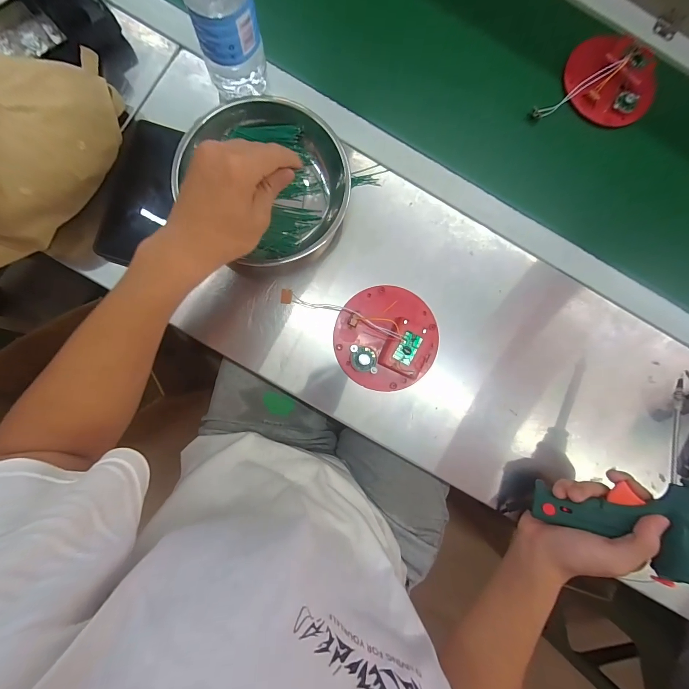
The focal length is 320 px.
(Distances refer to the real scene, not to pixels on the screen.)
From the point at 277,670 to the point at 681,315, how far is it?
1.935ft

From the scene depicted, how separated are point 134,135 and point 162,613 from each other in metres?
0.463

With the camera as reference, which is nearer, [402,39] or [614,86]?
[614,86]

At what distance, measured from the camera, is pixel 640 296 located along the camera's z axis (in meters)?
0.442

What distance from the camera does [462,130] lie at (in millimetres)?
634

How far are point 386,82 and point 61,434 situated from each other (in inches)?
29.60

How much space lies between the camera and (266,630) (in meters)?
0.195

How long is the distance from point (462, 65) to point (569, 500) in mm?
695

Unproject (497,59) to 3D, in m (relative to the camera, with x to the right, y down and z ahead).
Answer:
(0.255, -0.474, 0.538)

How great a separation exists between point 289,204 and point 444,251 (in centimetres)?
20.0

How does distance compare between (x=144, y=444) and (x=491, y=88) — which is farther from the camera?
(x=144, y=444)

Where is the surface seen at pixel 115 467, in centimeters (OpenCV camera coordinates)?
(-17.1, 9.1, 24.1)

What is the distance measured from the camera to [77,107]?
1.021 feet

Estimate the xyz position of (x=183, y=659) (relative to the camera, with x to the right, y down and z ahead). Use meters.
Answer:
(-0.082, 0.160, 0.164)

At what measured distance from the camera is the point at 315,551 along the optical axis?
0.303 m

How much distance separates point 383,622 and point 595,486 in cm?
26.2

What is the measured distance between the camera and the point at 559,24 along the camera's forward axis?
468 mm

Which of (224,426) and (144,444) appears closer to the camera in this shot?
(224,426)

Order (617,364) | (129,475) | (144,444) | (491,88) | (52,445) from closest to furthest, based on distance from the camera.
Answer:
1. (129,475)
2. (52,445)
3. (617,364)
4. (491,88)
5. (144,444)

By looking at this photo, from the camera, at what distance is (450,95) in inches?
23.92

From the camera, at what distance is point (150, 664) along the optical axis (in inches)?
6.11

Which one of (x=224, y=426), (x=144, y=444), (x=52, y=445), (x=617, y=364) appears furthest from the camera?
(x=144, y=444)

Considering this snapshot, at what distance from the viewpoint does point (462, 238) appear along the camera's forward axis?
406 mm
